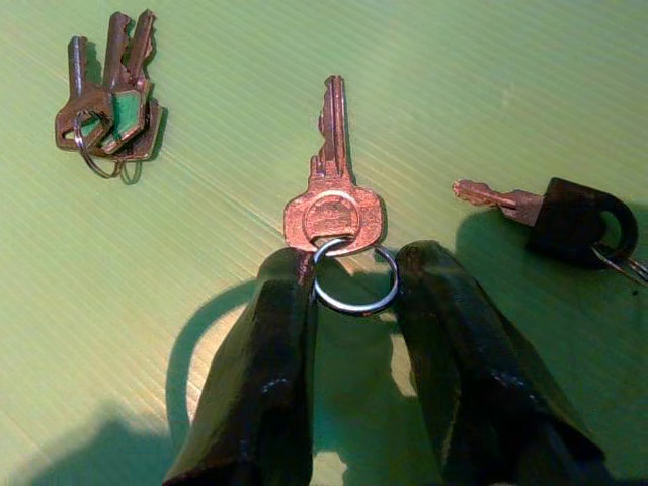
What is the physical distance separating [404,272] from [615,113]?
89mm

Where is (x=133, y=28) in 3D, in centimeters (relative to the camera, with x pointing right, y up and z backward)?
(-7.2, 7.9, -15.4)

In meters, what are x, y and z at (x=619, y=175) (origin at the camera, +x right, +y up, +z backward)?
(0.085, 0.018, -0.118)

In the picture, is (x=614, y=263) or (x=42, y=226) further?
(x=42, y=226)

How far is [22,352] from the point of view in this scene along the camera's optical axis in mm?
126

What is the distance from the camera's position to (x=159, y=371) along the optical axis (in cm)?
11.9

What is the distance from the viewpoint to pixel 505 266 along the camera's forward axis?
0.11m

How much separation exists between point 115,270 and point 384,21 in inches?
4.81

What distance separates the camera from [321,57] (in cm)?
14.1

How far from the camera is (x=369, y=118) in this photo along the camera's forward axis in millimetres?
133

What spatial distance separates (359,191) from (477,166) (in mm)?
37

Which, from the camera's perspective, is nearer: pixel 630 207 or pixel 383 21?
pixel 630 207

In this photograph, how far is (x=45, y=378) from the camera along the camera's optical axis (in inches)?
4.86

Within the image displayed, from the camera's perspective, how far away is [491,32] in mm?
136

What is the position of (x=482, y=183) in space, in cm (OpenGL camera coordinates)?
(4.6, 1.6, -12.0)

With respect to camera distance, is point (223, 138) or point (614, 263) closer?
point (614, 263)

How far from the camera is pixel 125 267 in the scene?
129 millimetres

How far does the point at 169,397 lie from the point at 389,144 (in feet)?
0.33

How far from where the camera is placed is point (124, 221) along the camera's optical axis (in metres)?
0.13

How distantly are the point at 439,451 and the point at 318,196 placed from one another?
0.07 metres
